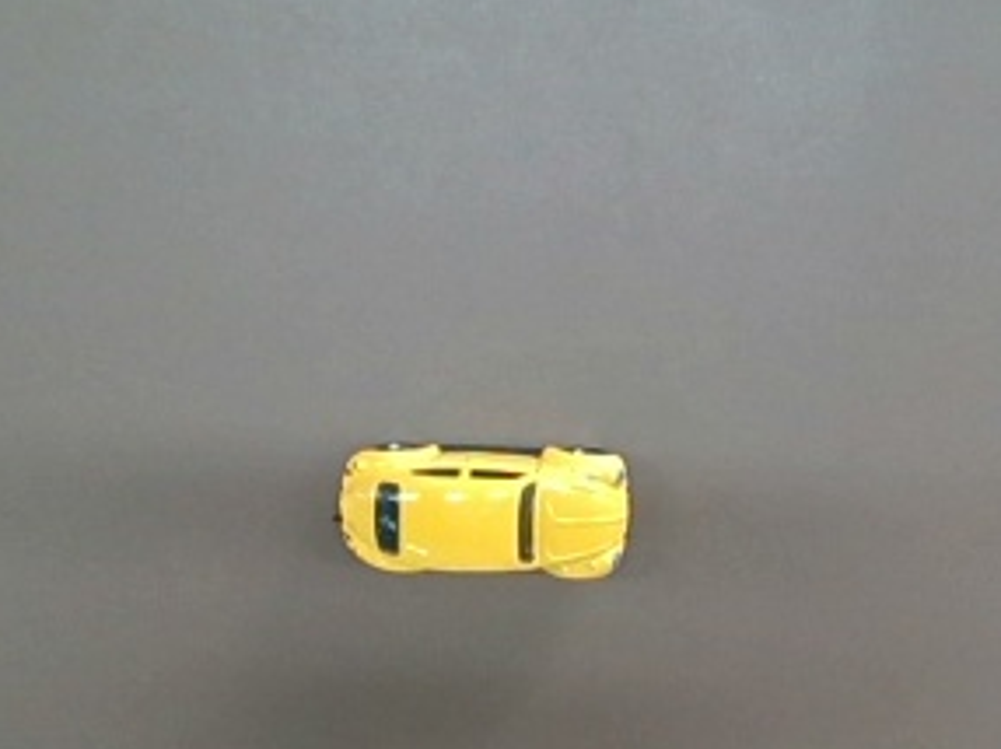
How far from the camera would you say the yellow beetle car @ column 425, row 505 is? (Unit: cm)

Around 46.4 centimetres.

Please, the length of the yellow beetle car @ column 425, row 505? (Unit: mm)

My estimate is 100 millimetres.

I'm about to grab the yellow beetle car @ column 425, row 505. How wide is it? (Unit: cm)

The yellow beetle car @ column 425, row 505: about 4.3 centimetres.

